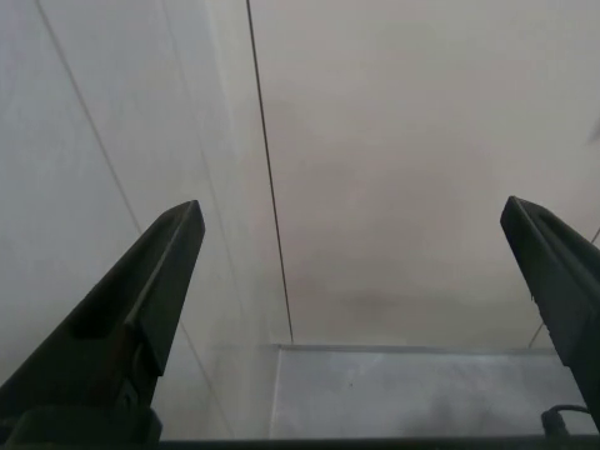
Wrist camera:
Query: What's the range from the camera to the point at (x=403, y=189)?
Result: ~48.1 cm.
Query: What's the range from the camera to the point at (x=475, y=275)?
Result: ~57.4 cm.
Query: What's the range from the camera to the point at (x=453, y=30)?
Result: ~36.0 cm.
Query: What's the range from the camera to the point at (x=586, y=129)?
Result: ~40.8 cm.
